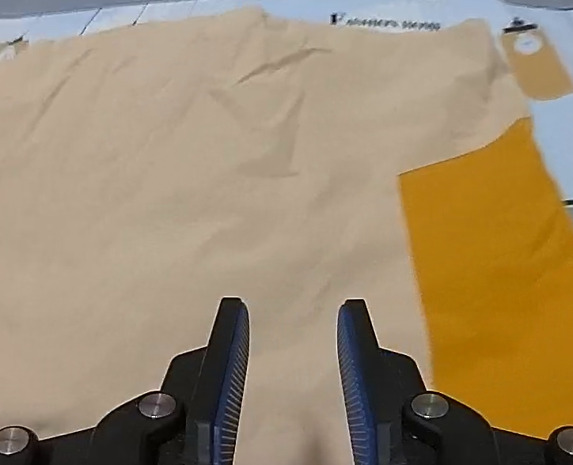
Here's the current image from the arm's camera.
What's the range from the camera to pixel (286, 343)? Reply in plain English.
The z-distance from the camera to pixel (286, 343) is 0.257 m.

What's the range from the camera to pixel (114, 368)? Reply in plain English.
The z-distance from the camera to pixel (114, 368) is 0.246 m.

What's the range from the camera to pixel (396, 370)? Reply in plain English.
The z-distance from the camera to pixel (396, 370) is 0.092 m.

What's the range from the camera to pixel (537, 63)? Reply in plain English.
The z-distance from the camera to pixel (537, 63) is 0.428 m.

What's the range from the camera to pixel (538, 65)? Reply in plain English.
The z-distance from the camera to pixel (538, 65) is 0.426 m.

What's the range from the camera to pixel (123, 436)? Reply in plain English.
The z-distance from the camera to pixel (123, 436) is 0.072 m.

